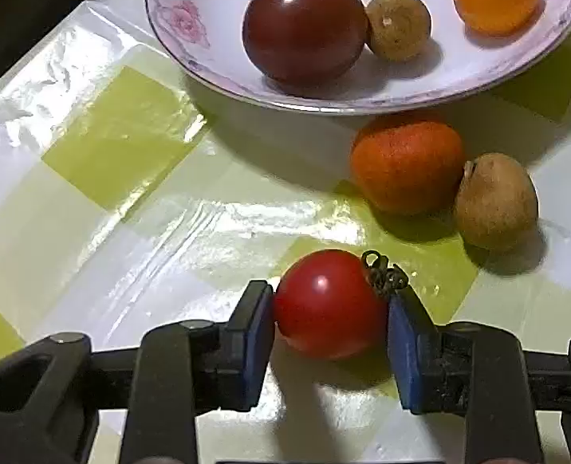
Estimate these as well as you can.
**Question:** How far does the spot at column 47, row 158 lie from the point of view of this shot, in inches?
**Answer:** around 9.2 inches

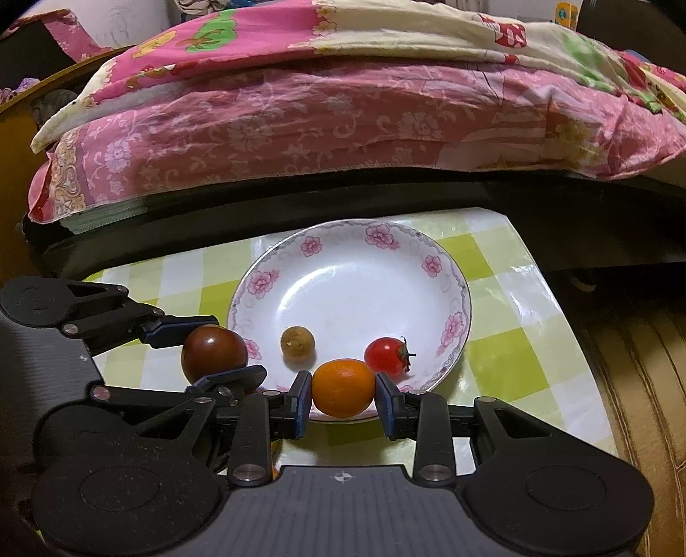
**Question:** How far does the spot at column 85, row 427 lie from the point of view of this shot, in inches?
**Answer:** around 3.0 inches

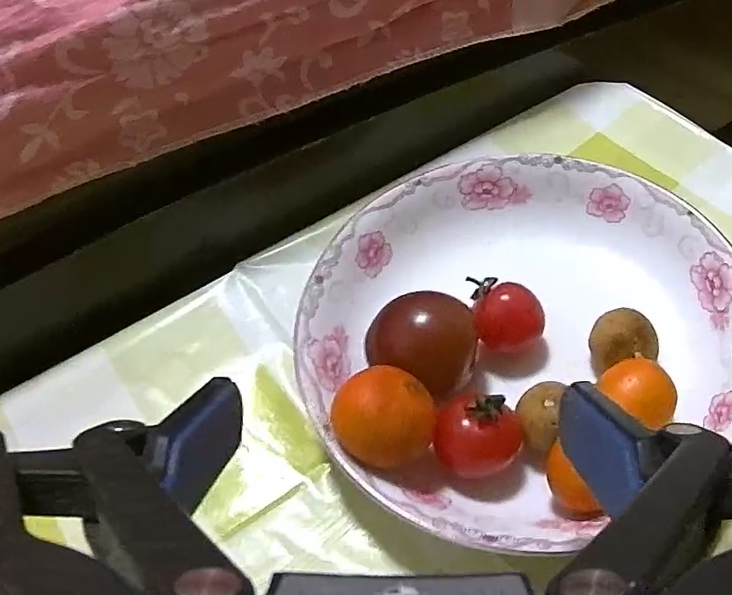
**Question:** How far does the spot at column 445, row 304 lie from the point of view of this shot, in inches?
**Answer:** around 9.4 inches

